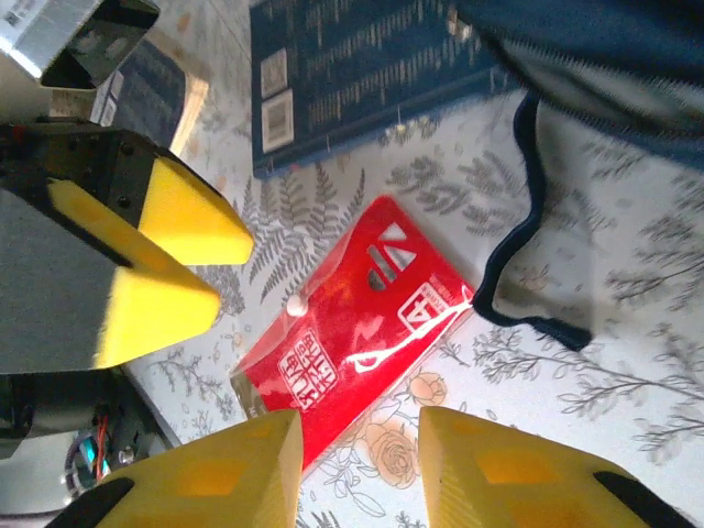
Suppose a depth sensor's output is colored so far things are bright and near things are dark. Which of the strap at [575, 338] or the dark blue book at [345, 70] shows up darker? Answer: the strap
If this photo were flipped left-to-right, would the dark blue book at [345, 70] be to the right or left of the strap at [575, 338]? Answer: right
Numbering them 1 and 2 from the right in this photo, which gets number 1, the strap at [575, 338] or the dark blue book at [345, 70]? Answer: the strap
